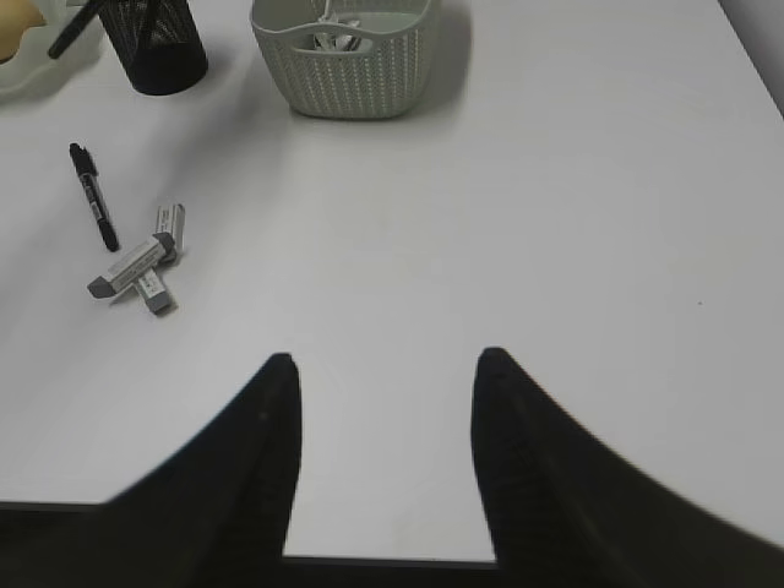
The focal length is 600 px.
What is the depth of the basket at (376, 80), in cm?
49.9
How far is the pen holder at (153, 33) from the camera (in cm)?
54.2
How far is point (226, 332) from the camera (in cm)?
41.0
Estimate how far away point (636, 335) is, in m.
0.39
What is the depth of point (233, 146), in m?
0.53
